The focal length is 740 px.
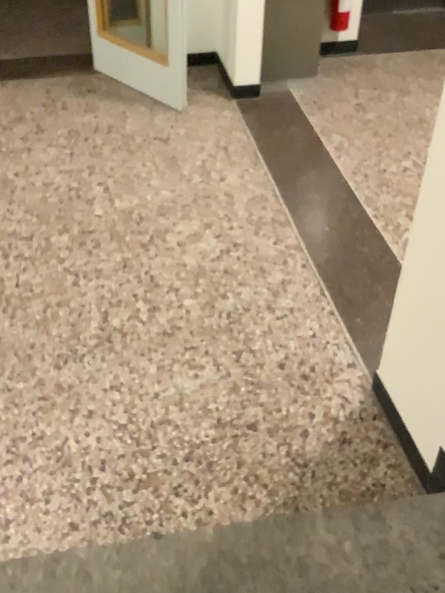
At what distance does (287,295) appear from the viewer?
3.35m

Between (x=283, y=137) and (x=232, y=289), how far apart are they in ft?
4.88

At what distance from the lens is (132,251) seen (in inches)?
142

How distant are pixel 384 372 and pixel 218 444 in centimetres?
68

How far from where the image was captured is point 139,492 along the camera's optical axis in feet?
8.30

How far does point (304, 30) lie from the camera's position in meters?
4.78

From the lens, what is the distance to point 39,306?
3.27 m

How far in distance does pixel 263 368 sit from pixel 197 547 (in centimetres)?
92

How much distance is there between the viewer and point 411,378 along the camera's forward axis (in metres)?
2.57

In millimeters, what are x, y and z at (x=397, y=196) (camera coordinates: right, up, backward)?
(940, 540, -4024)

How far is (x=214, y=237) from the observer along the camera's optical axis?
3.70m

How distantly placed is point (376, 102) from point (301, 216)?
157 cm

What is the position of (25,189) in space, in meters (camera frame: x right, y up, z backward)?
(-1.08, 0.59, -4.02)

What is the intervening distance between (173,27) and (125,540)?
3482 millimetres

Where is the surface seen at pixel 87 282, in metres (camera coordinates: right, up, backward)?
(-0.63, 0.07, -3.42)

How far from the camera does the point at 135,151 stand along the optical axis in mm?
4367

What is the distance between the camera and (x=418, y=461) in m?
2.59

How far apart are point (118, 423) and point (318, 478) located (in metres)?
0.76
